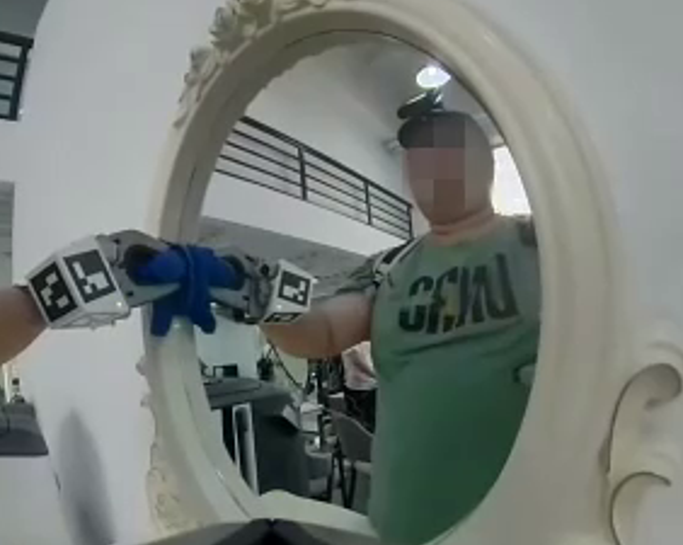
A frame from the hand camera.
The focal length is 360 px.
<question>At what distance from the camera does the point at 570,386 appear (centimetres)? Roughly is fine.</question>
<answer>It's roughly 19 centimetres from the lens.</answer>
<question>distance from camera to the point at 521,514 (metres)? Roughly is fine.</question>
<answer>The camera is 0.20 metres from the point at 521,514.</answer>
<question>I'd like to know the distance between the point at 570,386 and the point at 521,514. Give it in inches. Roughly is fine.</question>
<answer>roughly 3 inches</answer>
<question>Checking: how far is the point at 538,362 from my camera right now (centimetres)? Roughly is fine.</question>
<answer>Close to 21 centimetres.</answer>
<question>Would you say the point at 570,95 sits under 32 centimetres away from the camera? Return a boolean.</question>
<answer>True</answer>
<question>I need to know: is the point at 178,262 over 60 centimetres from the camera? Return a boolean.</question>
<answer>False</answer>
